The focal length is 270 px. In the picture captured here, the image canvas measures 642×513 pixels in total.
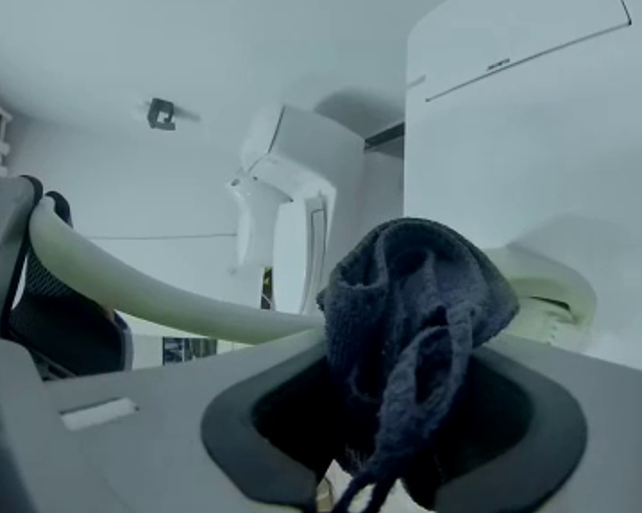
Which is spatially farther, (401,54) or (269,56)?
(269,56)

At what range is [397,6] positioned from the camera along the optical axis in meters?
0.41

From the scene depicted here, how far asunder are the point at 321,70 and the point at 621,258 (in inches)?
35.61

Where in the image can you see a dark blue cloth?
(412,306)

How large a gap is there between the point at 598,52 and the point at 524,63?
0.09 meters

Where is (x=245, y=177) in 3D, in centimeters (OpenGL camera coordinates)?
(-50.7, 49.7, -174.9)

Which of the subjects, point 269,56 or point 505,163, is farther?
point 269,56

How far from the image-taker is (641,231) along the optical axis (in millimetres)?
127

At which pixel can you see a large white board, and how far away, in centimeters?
[573, 120], 16.4 centimeters

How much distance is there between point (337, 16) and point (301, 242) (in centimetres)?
65.9

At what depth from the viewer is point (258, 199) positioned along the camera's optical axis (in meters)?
1.78

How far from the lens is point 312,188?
97.5cm

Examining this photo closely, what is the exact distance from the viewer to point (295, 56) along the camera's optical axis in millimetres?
693

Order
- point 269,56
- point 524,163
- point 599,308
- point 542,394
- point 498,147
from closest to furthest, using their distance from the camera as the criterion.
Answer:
point 542,394 → point 599,308 → point 524,163 → point 498,147 → point 269,56

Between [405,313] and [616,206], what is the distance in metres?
0.24

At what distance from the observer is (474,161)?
11.05 inches

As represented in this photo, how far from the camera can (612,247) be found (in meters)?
0.15

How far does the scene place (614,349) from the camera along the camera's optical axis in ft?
0.50

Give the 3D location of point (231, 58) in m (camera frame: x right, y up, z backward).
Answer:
(-0.336, 0.631, -0.753)

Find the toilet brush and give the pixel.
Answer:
(145,295)
